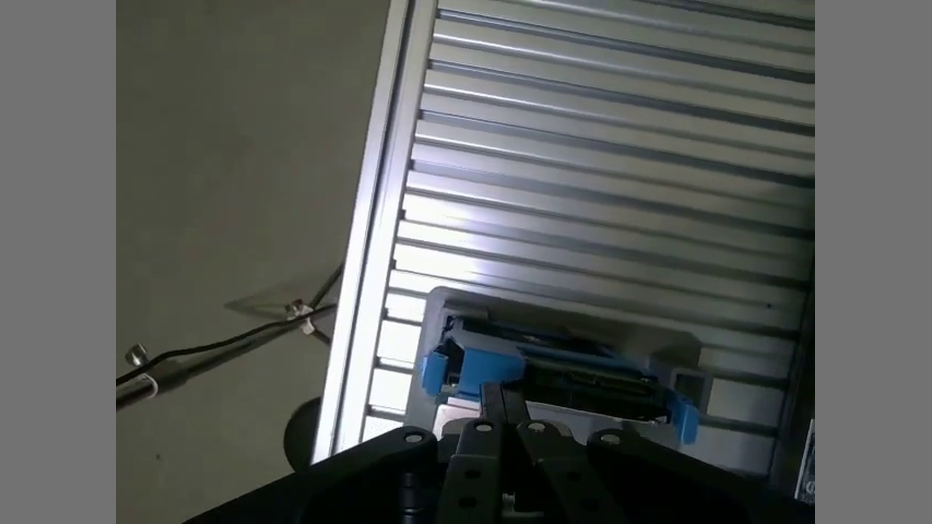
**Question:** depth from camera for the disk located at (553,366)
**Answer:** Around 0.195 metres.

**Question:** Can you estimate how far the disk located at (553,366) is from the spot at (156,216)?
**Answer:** I get 1.324 metres.

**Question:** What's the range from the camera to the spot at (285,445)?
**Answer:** 1.109 metres or so.

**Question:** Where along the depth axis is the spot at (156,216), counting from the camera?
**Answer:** Approximately 1.167 metres.

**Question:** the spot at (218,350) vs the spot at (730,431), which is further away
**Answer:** That would be the spot at (218,350).

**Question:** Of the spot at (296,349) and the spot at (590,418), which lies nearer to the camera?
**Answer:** The spot at (590,418).

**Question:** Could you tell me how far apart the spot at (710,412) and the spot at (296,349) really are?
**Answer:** Roughly 1.029 metres in a straight line.

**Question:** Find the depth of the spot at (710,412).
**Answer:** The camera is 0.344 metres from the spot at (710,412).

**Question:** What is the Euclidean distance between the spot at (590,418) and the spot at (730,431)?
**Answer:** My estimate is 0.221 metres.

